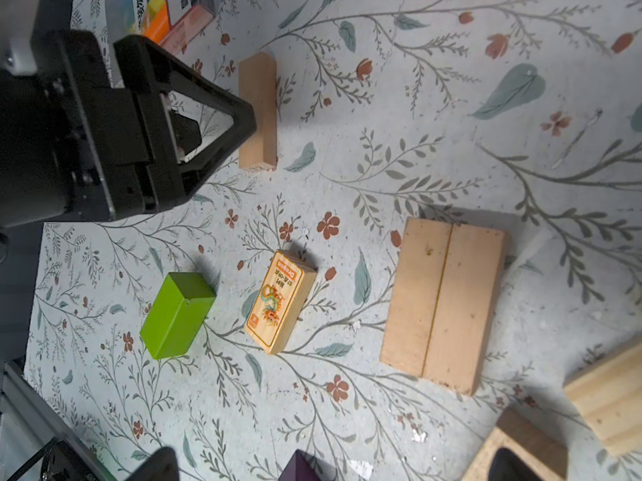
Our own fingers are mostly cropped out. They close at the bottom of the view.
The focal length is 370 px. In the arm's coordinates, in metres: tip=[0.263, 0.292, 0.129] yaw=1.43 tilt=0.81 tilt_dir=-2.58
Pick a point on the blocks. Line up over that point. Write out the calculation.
Blocks: at (446, 305)
Going straight down, the gripper lands at: (451, 388)
Offset right in the image ≈ -0.001 m
Offset up in the image ≈ 0.037 m
Image right, in the arm's axes = (cos(yaw), sin(yaw)) = (cos(1.43), sin(1.43)) = (0.140, 0.990)
Image up, in the arm's axes = (-sin(yaw), cos(yaw)) = (-0.990, 0.140)
Move = offset right · image right + offset up · image up = -0.001 · (0.140, 0.990) + 0.037 · (-0.990, 0.140) = (-0.037, 0.004) m
New position = tip + move = (0.263, 0.292) + (-0.037, 0.004) = (0.226, 0.296) m
Length of the move = √((-0.037)² + 0.004²) = 0.037 m
Already lined up (within 0.02 m)? 0.037 ≥ 0.02, so no
